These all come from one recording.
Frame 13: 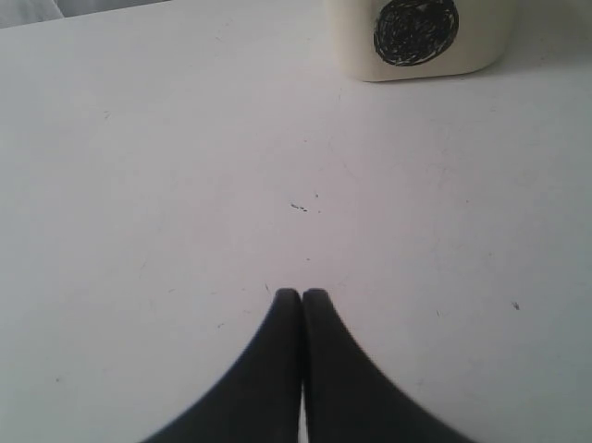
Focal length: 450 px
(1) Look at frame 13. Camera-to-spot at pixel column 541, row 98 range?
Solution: roughly 36.0 cm
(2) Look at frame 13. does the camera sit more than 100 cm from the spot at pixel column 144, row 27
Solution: no
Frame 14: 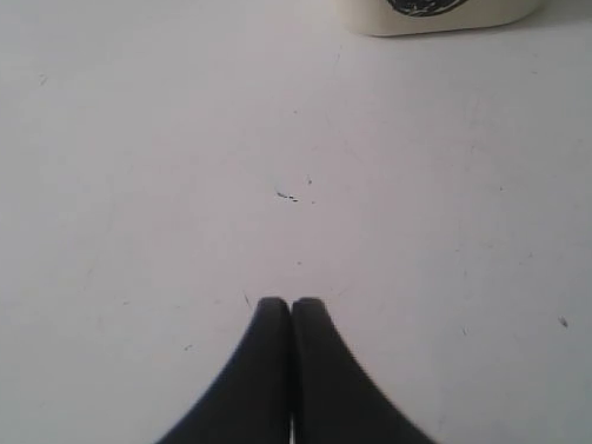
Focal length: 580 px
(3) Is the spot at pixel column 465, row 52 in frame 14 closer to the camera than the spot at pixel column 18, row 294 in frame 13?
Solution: no
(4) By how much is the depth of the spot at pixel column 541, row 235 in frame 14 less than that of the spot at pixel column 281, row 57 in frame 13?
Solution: 17.4 cm
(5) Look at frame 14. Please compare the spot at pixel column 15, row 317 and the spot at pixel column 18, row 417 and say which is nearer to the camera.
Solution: the spot at pixel column 18, row 417
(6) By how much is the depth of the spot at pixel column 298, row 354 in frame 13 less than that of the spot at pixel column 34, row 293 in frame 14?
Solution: 24.1 cm
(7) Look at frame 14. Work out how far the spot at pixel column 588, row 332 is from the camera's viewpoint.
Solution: roughly 26.6 cm
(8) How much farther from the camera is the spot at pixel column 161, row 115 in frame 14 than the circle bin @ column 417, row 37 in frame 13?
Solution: 7.2 cm
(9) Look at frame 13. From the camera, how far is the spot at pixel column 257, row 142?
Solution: roughly 38.1 cm
